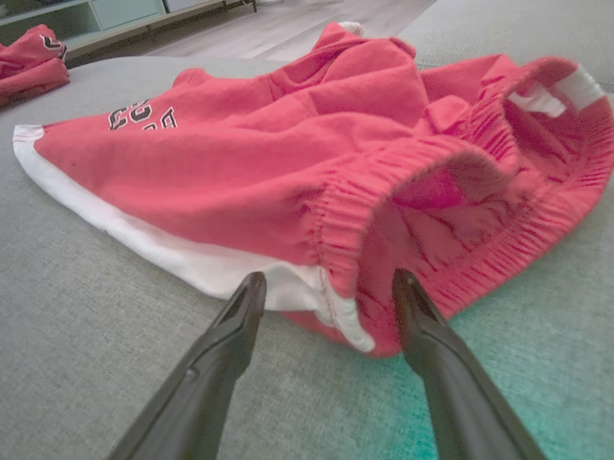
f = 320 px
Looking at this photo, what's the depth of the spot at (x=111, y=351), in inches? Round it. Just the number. 5
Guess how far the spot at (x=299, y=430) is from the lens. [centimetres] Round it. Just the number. 9
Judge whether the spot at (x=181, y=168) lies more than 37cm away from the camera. no
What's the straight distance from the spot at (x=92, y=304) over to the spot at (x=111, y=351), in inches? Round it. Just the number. 1
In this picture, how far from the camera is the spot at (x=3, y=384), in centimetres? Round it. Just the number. 12
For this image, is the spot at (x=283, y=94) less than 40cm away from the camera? yes
